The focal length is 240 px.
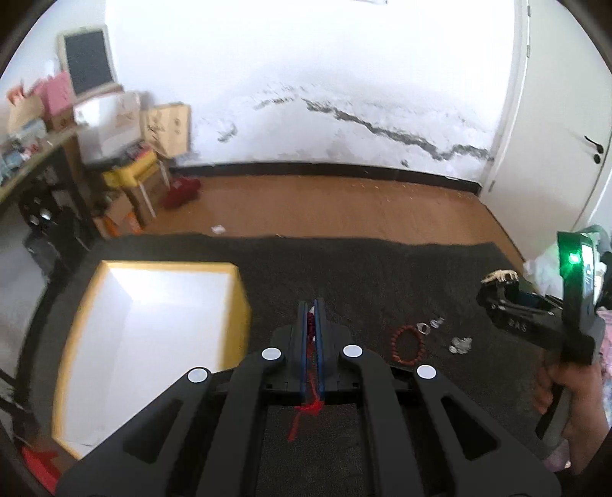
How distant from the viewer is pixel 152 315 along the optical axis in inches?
12.88

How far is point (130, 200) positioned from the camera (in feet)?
3.36

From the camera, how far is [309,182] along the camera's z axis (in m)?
1.51

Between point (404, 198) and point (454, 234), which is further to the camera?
point (404, 198)

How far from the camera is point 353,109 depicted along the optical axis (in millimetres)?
1245

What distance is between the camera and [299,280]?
40.8cm

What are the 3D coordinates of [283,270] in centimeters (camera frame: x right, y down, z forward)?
(-4.2, 4.1, 42.1)

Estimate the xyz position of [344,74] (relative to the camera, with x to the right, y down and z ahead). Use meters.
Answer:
(0.218, -1.010, 1.089)

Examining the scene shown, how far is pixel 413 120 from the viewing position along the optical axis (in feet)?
4.14

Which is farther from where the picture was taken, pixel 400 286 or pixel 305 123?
pixel 305 123

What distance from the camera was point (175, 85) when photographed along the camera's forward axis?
1.04 m

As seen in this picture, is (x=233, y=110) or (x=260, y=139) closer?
(x=233, y=110)

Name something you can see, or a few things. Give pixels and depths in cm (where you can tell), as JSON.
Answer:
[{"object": "wooden floor", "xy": [344, 207], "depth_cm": 133.0}, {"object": "open yellow box", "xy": [145, 340], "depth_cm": 29.3}, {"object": "red bead bracelet", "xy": [408, 344]}, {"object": "red bead string", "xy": [311, 407]}, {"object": "dark patterned cloth", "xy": [383, 268], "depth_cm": 43.2}, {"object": "ring", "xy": [423, 327]}]

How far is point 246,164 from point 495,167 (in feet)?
6.11

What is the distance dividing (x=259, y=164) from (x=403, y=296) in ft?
4.50

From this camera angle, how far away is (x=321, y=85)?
3.745 feet

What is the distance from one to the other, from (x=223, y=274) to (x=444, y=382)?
0.28m

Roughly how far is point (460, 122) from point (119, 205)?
2.15m
